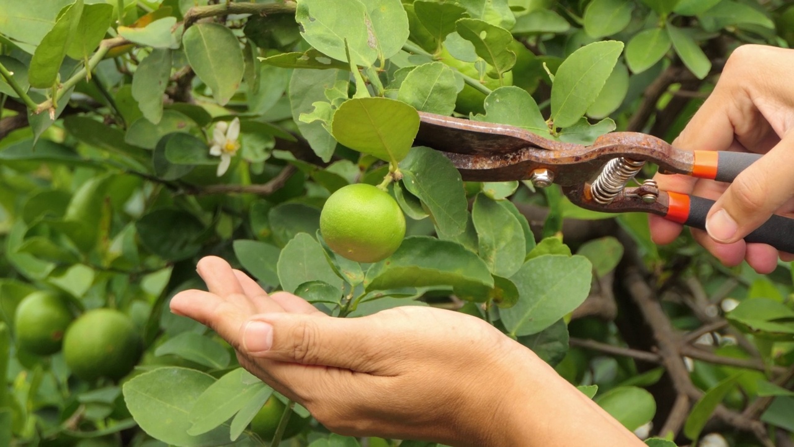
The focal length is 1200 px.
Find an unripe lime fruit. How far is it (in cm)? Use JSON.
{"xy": [362, 223], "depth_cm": 55.4}
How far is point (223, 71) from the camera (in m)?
0.687
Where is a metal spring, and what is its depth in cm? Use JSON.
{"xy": [614, 178], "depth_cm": 63.8}
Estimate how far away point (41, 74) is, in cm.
61.7
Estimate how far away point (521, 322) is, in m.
0.664
